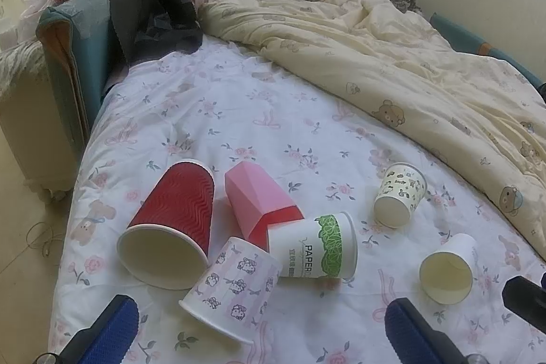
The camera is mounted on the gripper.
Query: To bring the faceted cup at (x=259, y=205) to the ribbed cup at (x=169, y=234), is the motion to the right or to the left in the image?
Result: left
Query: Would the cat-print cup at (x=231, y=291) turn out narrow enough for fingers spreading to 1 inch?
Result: no
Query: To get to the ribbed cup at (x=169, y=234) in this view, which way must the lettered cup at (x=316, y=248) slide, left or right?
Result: left
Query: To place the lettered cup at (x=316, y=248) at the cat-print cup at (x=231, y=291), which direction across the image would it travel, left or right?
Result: left
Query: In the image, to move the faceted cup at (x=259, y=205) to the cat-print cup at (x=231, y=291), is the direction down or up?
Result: down
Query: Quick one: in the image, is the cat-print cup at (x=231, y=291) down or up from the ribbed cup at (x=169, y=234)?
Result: down
